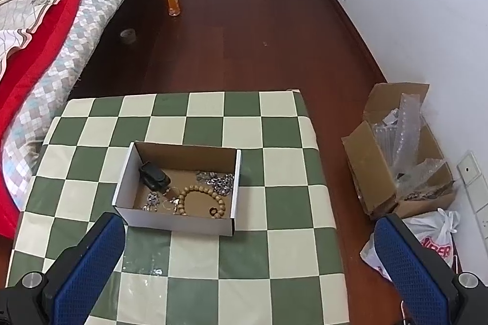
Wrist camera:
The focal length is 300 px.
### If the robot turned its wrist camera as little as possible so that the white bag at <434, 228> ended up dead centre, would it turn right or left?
Right.

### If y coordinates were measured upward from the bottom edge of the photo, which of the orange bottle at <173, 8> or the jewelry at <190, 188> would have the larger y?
The orange bottle.

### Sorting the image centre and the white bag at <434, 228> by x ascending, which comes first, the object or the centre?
The centre.

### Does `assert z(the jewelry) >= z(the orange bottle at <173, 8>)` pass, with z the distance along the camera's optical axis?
No.

